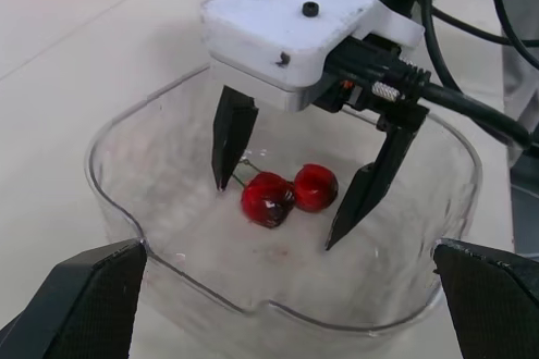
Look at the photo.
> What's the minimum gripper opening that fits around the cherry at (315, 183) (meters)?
I'd put it at 0.026 m.
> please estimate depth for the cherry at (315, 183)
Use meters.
It's about 0.259 m away.
